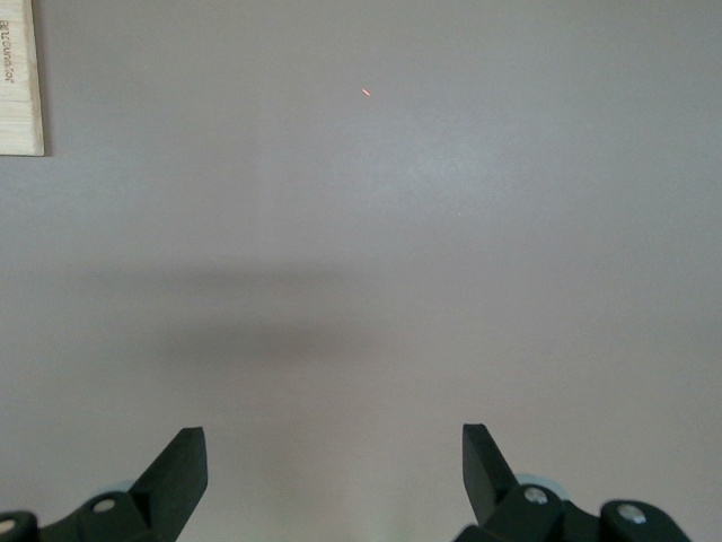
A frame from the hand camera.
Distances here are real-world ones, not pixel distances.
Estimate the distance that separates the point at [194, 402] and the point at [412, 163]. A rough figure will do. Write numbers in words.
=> Seventeen inches
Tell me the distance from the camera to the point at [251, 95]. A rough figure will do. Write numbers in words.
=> Twenty-one inches
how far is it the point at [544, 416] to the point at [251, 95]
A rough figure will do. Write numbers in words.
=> Twenty-three inches
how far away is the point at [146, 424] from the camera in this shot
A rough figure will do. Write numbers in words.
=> Twenty-four inches
